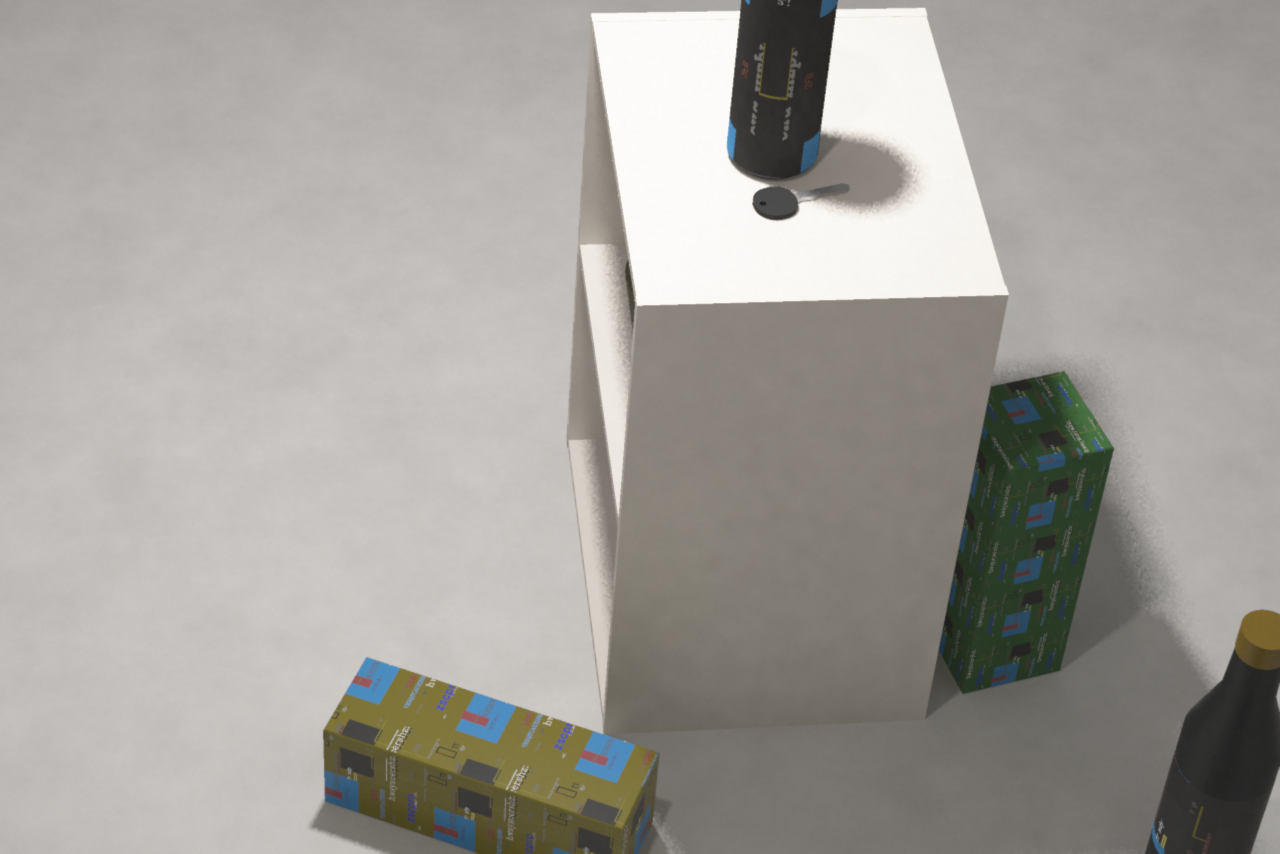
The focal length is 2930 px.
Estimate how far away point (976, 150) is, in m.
2.296
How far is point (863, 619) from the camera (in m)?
1.802
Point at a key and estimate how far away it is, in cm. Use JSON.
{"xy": [787, 201], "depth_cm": 166.2}
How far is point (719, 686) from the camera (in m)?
1.832
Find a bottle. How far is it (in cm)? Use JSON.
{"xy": [1226, 753], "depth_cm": 167.7}
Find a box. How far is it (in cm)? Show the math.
Pixel: (1024, 533)
Edges: (964, 522), (1089, 547)
Apparent size = √((1089 − 964)² + (547 − 522)²) = 127 px
Physical size ≈ 8.0 cm
Depth = focal length × physical size / apparent size = 2930 × 8.0 / 127 = 184.6 cm
